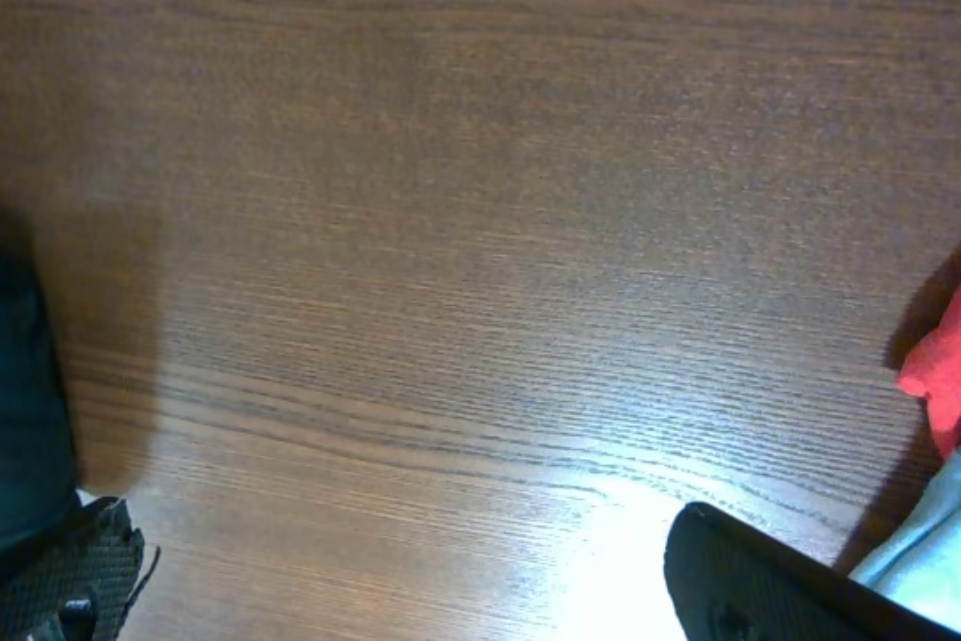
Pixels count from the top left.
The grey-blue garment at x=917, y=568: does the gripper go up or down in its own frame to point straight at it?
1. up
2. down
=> 2.
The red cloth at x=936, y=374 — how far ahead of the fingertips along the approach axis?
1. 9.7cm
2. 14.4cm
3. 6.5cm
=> 1.
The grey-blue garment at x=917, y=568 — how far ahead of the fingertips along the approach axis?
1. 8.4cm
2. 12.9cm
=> 1.
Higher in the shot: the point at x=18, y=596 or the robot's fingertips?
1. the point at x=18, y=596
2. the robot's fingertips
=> 2.
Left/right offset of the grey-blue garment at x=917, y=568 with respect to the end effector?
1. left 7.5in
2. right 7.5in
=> 2.
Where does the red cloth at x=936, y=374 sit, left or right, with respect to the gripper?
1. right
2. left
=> 1.
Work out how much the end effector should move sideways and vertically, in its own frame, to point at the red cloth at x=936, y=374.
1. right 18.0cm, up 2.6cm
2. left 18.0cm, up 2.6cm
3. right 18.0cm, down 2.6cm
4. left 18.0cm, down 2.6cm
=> 3.
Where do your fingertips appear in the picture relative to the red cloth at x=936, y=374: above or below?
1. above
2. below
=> 2.
